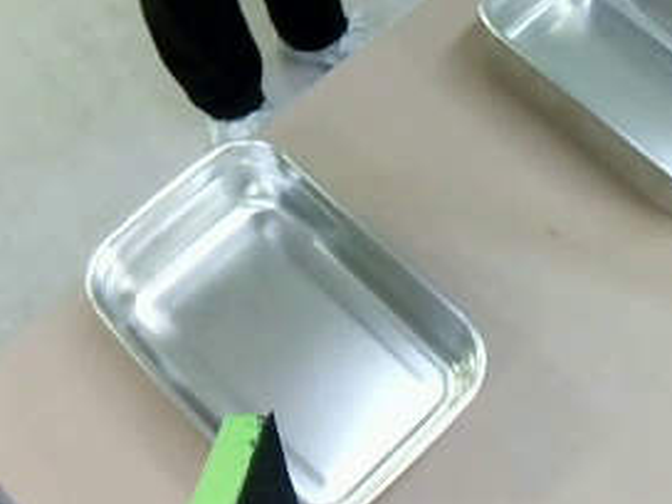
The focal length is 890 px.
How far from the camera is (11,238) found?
55.74 inches

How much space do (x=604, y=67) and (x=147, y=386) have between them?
343 mm

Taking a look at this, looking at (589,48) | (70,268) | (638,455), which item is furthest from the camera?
(70,268)

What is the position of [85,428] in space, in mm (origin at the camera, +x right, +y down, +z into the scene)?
(-139, 96, 472)

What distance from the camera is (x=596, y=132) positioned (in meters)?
0.493

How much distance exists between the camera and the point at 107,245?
1.512 ft

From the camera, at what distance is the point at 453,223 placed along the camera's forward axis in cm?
51.1

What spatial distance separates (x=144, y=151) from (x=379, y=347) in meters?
1.069

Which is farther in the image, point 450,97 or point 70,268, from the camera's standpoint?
point 70,268

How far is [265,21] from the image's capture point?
5.021 ft

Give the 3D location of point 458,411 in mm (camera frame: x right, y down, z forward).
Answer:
(64, 85, 468)

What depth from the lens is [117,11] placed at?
1614mm

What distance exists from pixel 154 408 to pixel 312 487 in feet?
0.315

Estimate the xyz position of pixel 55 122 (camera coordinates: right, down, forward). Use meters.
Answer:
(-0.497, -0.221, 1.511)

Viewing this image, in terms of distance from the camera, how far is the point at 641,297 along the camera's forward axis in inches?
19.21

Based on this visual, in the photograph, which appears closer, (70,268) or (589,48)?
(589,48)

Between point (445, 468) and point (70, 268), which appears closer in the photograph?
point (445, 468)

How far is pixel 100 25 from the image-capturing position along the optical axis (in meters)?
1.600

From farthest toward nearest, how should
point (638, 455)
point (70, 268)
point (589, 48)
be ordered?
point (70, 268) > point (589, 48) > point (638, 455)

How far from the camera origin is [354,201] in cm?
51.8

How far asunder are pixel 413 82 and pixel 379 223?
3.90 inches

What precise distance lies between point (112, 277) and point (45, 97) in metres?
1.176

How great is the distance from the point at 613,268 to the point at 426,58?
0.179m
